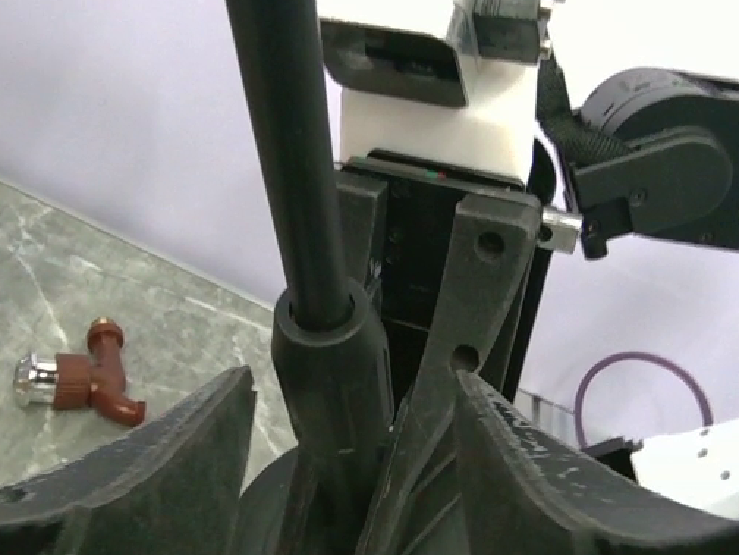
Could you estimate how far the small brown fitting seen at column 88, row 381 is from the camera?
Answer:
It's roughly 0.435 m from the lens.
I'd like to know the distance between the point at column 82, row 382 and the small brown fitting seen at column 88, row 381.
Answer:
0.004 m
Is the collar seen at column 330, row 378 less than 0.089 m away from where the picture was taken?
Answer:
No
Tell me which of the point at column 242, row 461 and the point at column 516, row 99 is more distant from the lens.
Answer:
The point at column 516, row 99, I'd say.
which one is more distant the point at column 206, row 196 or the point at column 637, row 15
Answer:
the point at column 206, row 196
